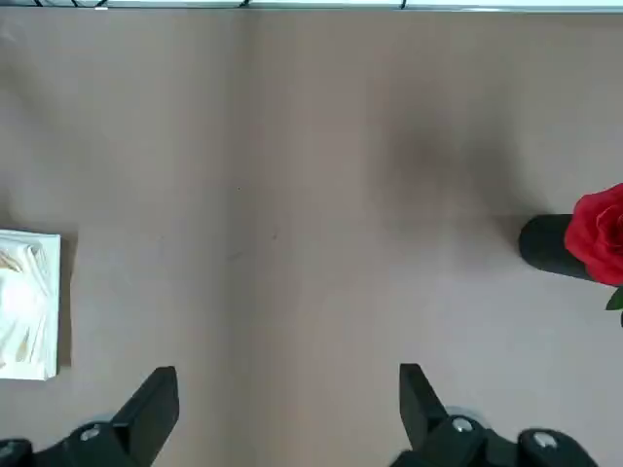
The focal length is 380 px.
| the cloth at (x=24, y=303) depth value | 64.4cm. |
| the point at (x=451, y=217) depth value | 63.7cm. |
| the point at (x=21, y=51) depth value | 63.6cm. |
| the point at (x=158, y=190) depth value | 64.1cm. |
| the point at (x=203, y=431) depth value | 65.5cm. |
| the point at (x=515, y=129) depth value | 63.1cm. |
